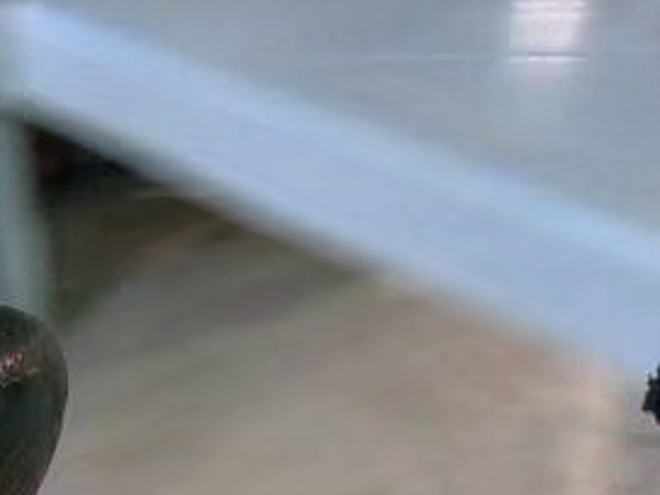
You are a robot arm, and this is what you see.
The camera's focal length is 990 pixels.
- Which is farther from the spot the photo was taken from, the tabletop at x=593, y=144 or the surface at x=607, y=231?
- the tabletop at x=593, y=144
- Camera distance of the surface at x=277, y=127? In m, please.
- 0.31 m
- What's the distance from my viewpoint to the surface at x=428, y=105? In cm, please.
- 31 cm
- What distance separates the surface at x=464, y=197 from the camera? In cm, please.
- 26 cm
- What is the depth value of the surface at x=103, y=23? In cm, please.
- 38 cm
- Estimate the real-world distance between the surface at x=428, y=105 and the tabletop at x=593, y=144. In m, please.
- 0.05 m
